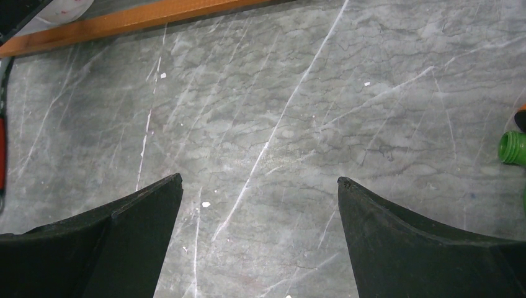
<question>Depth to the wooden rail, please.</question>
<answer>Maybe 10.5 inches.</answer>
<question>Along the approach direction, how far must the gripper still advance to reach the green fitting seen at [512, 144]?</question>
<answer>The green fitting seen at [512, 144] is 0.9 inches ahead.</answer>
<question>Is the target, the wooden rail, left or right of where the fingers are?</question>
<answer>My answer: left.</answer>
